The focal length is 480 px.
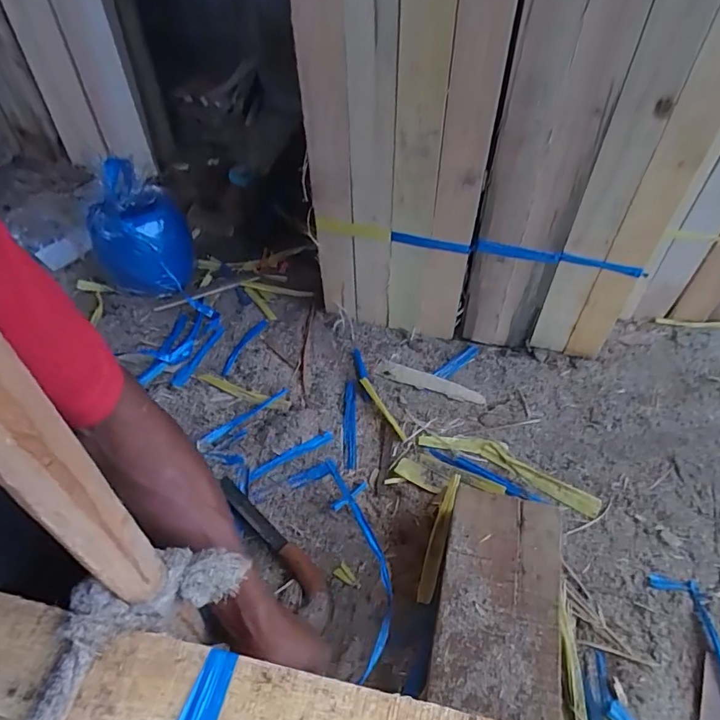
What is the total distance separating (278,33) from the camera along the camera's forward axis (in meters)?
1.275

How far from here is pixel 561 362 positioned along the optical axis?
820 mm

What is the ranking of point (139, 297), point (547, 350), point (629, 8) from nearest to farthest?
point (629, 8), point (547, 350), point (139, 297)

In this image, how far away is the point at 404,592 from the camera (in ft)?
1.841

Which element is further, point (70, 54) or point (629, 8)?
point (70, 54)

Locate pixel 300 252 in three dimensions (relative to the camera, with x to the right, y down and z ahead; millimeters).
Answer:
(-129, -239, 1110)

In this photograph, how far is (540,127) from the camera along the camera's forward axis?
572 mm

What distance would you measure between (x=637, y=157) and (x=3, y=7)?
1.436m

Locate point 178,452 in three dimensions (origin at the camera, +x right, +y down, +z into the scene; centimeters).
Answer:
(-14.7, 7.7, 39.6)

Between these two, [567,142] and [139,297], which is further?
[139,297]

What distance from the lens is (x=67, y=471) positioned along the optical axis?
24.4cm

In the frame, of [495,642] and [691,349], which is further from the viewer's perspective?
[691,349]

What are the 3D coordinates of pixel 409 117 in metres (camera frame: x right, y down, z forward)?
(0.068, -0.320, 0.658)

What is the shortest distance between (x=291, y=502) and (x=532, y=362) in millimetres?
472

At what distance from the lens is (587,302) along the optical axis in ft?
2.430

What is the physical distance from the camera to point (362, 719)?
0.893 ft

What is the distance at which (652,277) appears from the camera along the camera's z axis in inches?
31.45

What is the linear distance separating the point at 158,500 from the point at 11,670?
5.23 inches

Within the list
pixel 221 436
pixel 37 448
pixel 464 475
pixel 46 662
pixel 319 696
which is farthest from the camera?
pixel 221 436

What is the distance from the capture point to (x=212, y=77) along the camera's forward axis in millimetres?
1416

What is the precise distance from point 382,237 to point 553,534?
51.2 cm

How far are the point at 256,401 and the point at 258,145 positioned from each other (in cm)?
86.4

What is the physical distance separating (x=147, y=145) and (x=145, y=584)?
137.1 cm
